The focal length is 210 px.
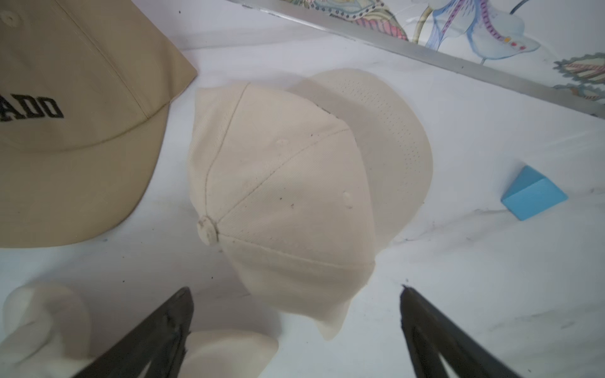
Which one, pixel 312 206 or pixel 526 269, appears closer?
pixel 312 206

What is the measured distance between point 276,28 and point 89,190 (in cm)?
23.8

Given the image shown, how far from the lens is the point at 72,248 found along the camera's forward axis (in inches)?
6.98

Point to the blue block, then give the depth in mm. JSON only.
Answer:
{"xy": [533, 192], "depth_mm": 210}

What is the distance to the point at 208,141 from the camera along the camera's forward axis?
0.13 meters

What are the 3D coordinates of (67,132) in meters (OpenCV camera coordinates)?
(-0.182, -0.036, 0.169)

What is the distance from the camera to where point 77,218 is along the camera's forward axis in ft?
0.57

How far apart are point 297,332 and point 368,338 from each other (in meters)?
0.06

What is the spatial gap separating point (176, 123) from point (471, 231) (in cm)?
31.2

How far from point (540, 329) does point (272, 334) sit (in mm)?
251

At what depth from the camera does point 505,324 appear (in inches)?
7.79

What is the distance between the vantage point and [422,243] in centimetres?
20.6

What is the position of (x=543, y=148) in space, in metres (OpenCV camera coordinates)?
(0.282, -0.035, 0.240)

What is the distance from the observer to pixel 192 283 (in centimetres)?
18.2

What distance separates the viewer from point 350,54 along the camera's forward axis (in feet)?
0.80

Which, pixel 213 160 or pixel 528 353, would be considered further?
pixel 528 353

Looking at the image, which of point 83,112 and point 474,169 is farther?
point 474,169

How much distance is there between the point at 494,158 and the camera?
232 mm
